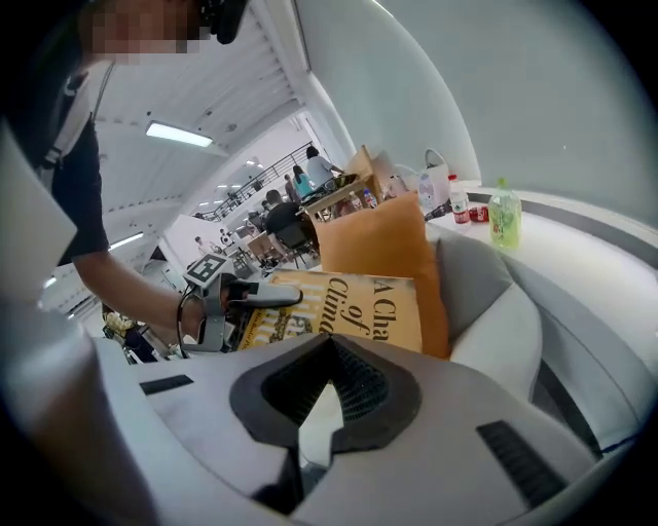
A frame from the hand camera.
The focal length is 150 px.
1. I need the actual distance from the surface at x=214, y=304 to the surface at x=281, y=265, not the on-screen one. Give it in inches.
117.6
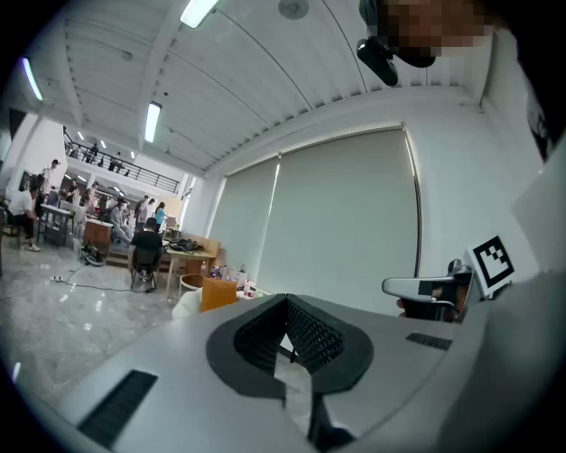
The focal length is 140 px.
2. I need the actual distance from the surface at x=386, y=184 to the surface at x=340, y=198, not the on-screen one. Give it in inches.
18.8
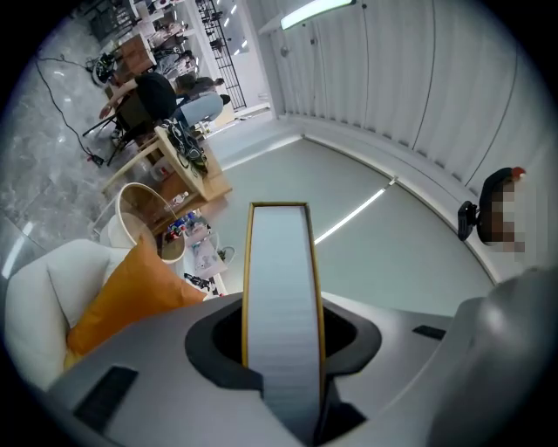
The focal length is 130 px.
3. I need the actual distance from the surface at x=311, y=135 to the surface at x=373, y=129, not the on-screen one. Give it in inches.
39.4
